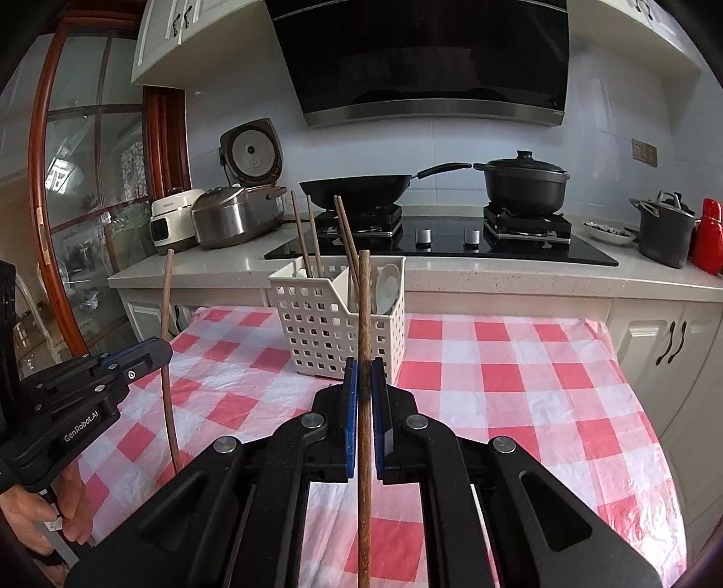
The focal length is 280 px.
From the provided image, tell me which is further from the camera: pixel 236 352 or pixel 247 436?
pixel 236 352

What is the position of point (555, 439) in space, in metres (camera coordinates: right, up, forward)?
(0.209, -0.153, 0.222)

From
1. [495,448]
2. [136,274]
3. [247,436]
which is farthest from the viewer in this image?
[136,274]

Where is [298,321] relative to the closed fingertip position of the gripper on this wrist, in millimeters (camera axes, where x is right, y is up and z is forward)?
(-80, 9, 207)

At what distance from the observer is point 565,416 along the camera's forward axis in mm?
246

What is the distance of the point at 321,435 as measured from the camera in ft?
0.252

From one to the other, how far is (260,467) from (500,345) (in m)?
0.409

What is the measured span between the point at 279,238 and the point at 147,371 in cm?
72.6

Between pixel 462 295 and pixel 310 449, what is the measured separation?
440mm

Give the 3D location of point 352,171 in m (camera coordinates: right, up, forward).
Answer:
(-0.041, 0.482, 0.980)

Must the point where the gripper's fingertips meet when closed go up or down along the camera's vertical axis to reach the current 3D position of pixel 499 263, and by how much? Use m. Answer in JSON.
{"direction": "up", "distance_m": 0.100}

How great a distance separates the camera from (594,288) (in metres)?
0.381

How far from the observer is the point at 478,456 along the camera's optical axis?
0.071 meters

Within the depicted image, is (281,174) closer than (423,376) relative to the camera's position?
No

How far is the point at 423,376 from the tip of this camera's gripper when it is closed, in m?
0.250

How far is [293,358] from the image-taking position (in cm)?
37.0

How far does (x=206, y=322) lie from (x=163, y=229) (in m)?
0.575

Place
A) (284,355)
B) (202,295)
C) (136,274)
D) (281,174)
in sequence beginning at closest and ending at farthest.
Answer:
(284,355), (202,295), (136,274), (281,174)

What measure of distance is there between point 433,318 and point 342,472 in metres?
0.442

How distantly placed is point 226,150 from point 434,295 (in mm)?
1000

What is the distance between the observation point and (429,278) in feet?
1.494

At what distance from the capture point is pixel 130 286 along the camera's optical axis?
0.708 m

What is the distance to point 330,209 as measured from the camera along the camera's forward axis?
71.8 centimetres

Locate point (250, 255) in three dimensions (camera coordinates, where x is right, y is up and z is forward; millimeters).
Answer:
(-283, 109, 658)

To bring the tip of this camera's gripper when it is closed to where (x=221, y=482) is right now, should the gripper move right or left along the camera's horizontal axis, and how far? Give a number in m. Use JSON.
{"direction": "left", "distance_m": 0.037}

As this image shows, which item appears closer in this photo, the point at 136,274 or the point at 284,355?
the point at 284,355

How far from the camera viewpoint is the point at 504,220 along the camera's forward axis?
1.922ft
